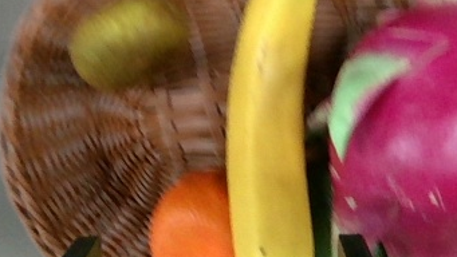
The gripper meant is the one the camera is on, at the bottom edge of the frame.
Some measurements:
- I need to line up with the banana at (270,130). How far sideways in millimeters?
= 20 right
- Which vertical adjustment, up or down in the camera picture, aims the jaws straight at the kiwi at (126,40)?
= up
- wrist cam: the banana at (270,130) above or below the jaws' center line, how far
Use millimeters.
= 14 up
- For the next grasp on the dragon fruit at (449,125), shift left or shift right?
= right
- Ignoring left-right and up-down, how far ahead of the fingers along the tool axis is the kiwi at (126,40) in millimeters?
= 134
- The kiwi at (126,40), left or right of the fingertips, and how much in millimeters?
= 59 left
